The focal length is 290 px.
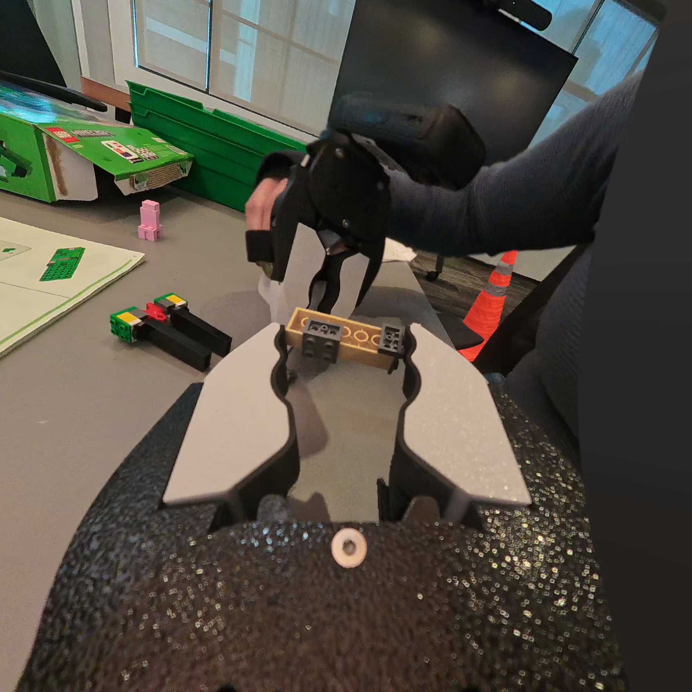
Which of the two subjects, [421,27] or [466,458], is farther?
[421,27]

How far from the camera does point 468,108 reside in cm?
231.4

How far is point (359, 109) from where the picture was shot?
0.575ft

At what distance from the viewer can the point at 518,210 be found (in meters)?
0.307

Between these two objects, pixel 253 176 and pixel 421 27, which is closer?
pixel 253 176

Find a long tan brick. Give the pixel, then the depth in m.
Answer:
(359, 350), 0.124 m

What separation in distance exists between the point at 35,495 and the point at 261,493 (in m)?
0.132

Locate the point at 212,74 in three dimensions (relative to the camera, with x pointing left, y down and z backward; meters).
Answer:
(1.444, -2.937, -3.140)

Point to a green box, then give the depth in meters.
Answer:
(75, 157), 0.322 meters

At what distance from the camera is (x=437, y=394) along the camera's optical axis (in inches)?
3.44

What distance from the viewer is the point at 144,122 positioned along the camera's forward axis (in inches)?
18.46

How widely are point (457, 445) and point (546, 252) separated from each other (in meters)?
4.896

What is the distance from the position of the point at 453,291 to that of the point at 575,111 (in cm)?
253.3

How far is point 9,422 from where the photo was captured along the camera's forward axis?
144 millimetres

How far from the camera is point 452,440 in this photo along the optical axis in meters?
0.073

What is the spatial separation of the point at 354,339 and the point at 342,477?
97mm

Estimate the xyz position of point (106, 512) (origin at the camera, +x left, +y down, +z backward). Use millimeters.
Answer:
(48, 33, -58)

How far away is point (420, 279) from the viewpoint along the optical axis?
2904 millimetres

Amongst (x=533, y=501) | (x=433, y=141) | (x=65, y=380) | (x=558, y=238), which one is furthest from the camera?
(x=558, y=238)

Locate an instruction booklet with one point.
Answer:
(56, 269)
